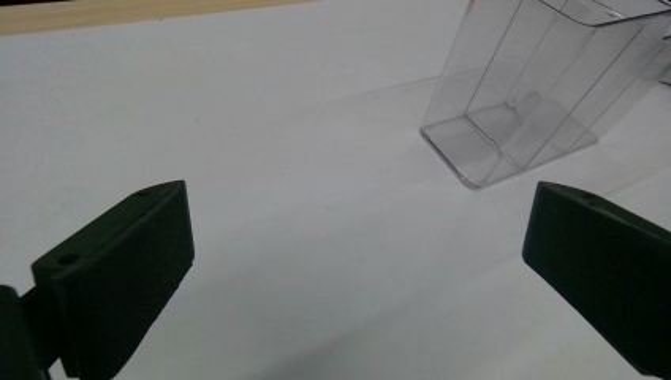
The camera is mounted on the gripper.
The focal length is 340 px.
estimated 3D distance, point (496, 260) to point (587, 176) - 10.6 centimeters.
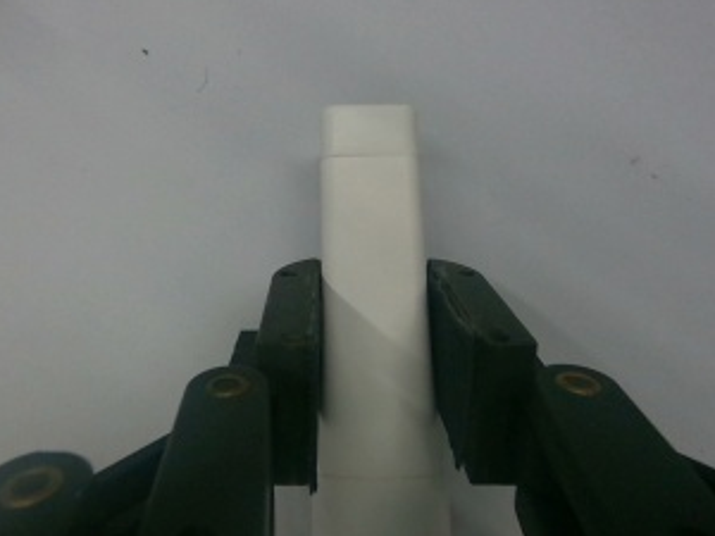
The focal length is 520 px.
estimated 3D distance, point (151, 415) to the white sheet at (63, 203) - 5.3 centimeters.
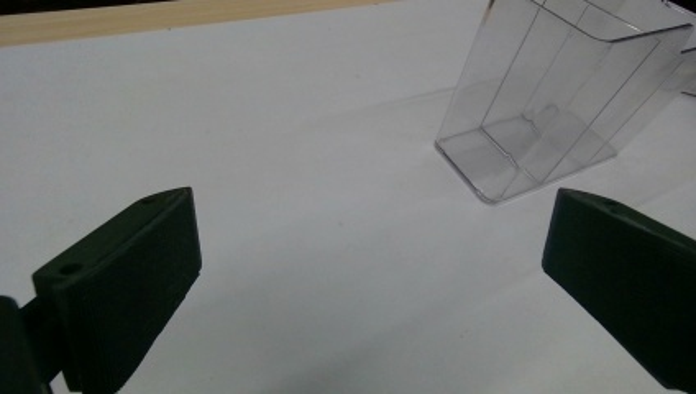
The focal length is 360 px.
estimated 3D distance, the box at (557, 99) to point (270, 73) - 19.6 centimeters.
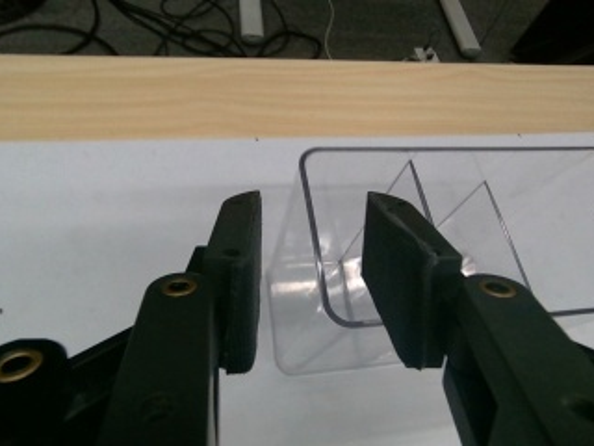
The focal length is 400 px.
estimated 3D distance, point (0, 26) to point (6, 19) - 3.4 centimeters.
